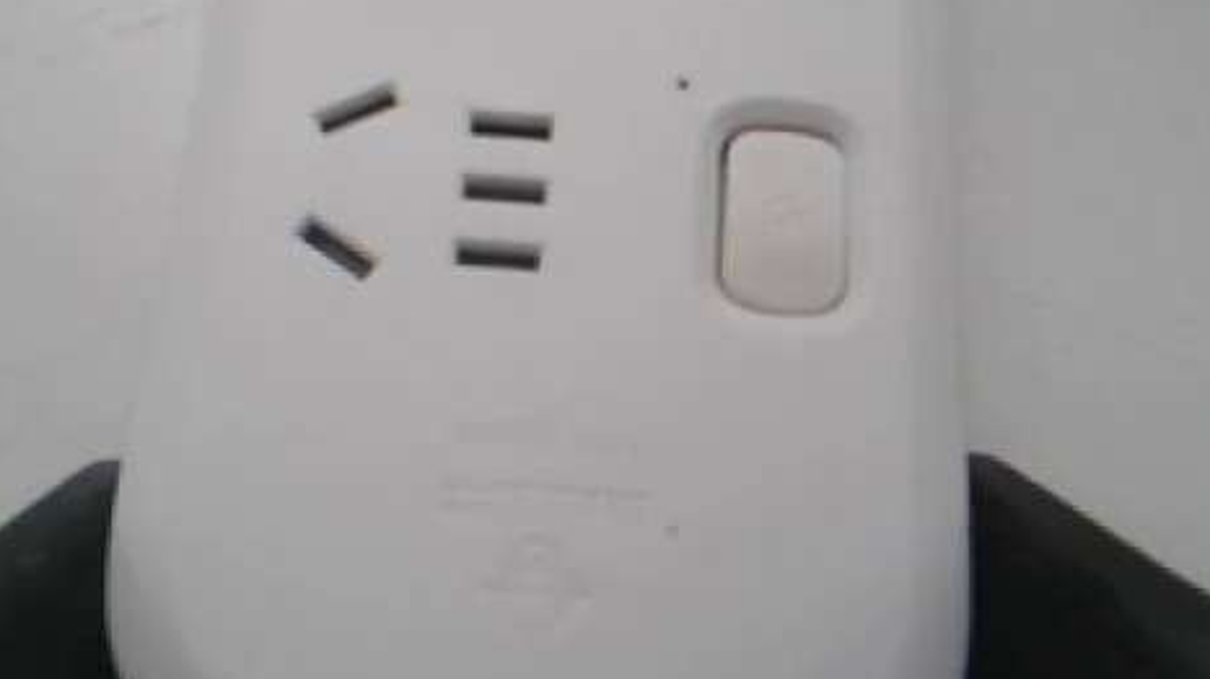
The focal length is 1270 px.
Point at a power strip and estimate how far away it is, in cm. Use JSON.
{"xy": [558, 374], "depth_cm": 10.0}
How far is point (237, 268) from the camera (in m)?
0.103
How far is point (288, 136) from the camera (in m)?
0.108
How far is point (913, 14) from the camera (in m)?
0.115
